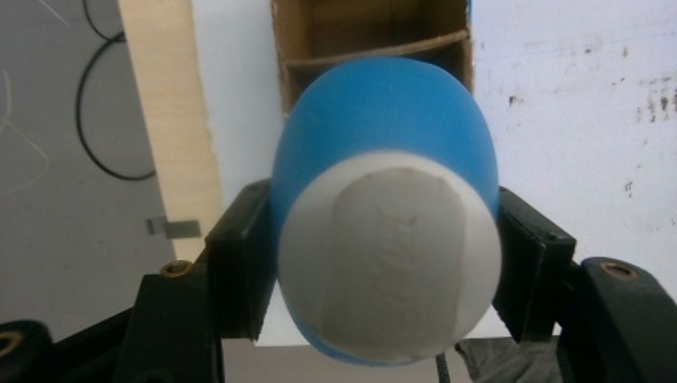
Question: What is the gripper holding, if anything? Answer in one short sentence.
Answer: It is holding a rounded blue object with a white end.

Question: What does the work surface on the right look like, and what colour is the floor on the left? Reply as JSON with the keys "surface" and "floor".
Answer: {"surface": "white with dark marks", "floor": "grey"}

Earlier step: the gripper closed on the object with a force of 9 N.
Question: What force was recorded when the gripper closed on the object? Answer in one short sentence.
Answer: The gripper closed with a force of 9 N.

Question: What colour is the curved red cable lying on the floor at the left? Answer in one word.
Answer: Black

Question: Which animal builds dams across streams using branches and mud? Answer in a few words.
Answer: The beaver

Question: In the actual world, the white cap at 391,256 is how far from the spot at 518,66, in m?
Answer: 0.323 m.

